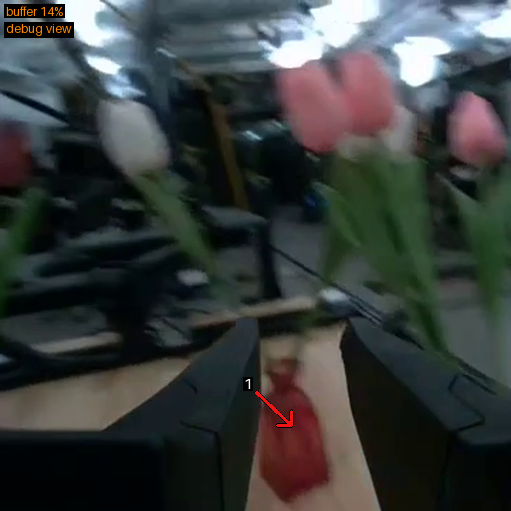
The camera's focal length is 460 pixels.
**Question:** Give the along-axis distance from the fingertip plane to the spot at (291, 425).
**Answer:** Depth-wise, along the approach, the spot at (291, 425) lies in front of the fingers by 217 millimeters.

